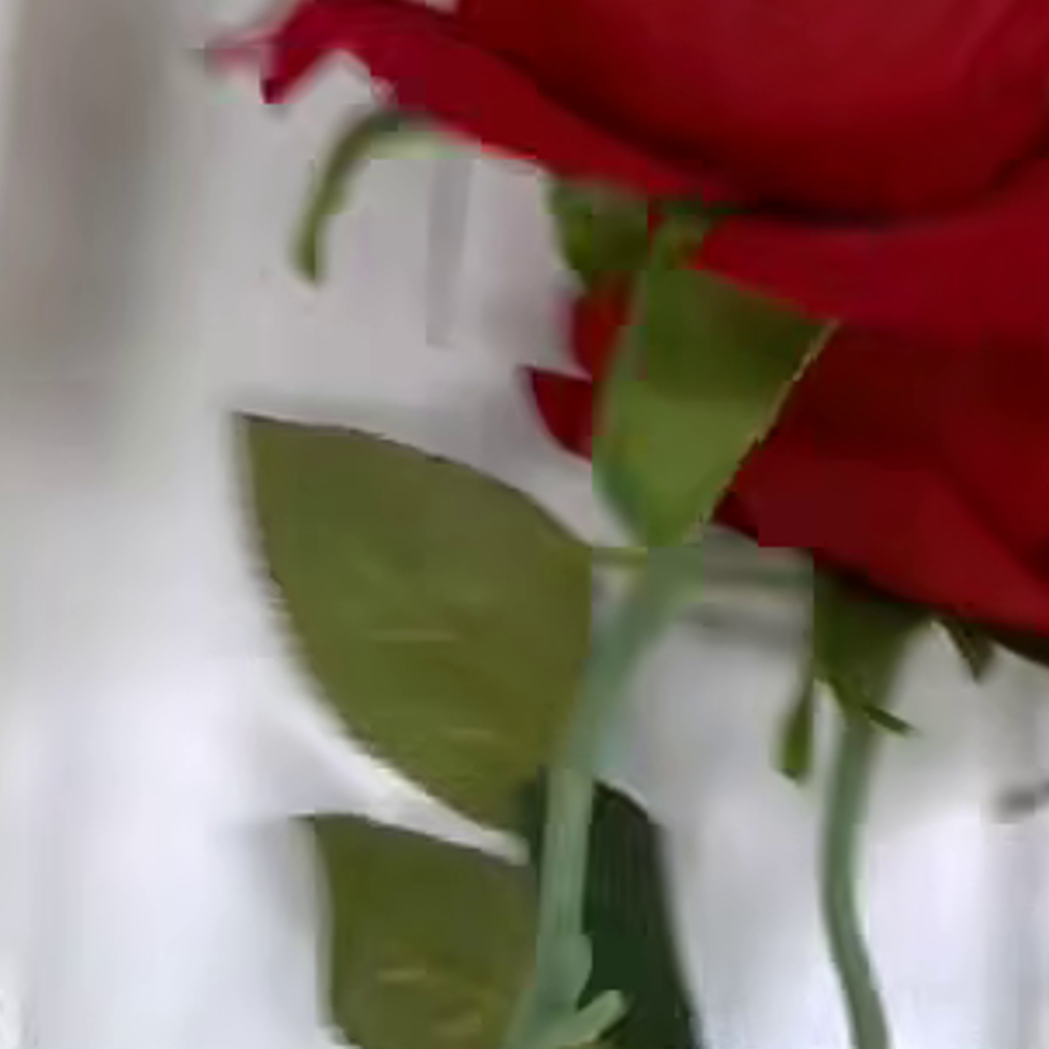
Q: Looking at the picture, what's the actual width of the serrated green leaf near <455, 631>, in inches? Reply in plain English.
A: Around 1.9 inches, I'd say.
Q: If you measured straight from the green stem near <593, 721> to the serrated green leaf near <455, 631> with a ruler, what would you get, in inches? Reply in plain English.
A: 0.9 inches or so.
